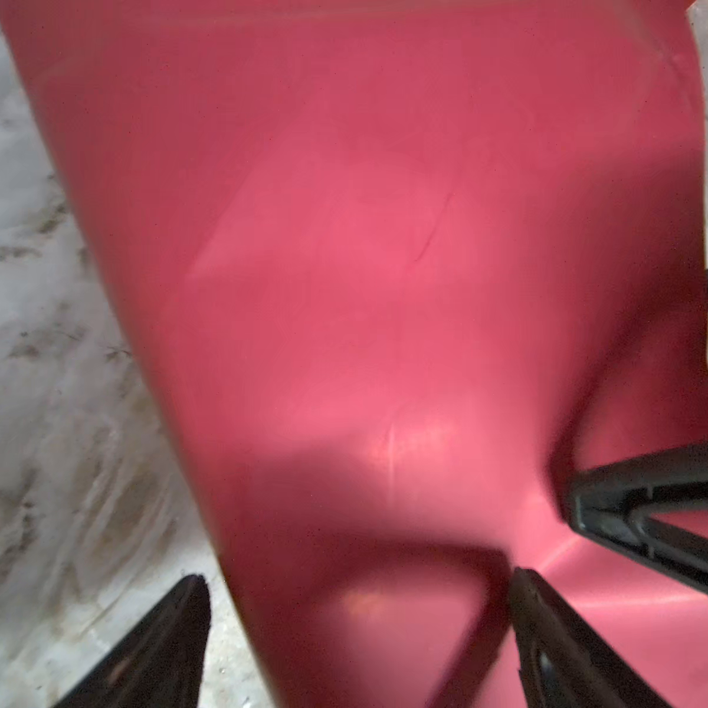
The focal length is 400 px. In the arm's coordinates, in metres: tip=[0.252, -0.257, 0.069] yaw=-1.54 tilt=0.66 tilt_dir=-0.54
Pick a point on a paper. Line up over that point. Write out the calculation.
Paper: at (383, 246)
Going straight down, the gripper lands at: (292, 529)
Offset right in the image ≈ -0.001 m
Offset up in the image ≈ 0.075 m
Image right, in the arm's axes = (cos(yaw), sin(yaw)) = (cos(-1.54), sin(-1.54)) = (0.031, -1.000)
Image up, in the arm's axes = (-sin(yaw), cos(yaw)) = (1.000, 0.031)
Move = offset right · image right + offset up · image up = -0.001 · (0.031, -1.000) + 0.075 · (1.000, 0.031) = (0.075, 0.003) m
Goal = tip + move = (0.252, -0.257) + (0.075, 0.003) = (0.327, -0.254) m
Length of the move = √(0.075² + 0.003²) = 0.075 m
Lined up to begin with (within 0.02 m)? 0.075 ≥ 0.02, so no
